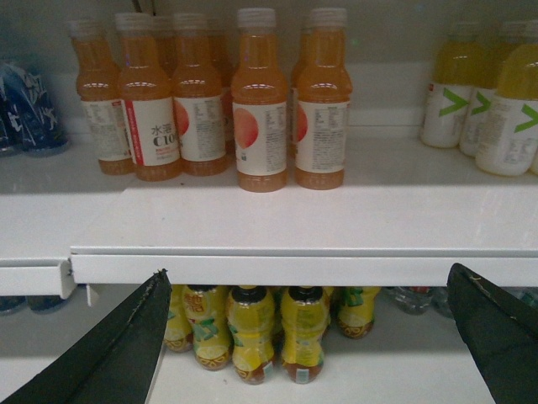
What lateral offset do the fingertips have to make up to be aligned with the cap at pixel (249, 17)? Report lengths in m. Positive means right.
-0.033
How far in the gripper's pointing direction does the cap at pixel (249, 17) lie beyond the fingertips? Report lengths in m.
0.313
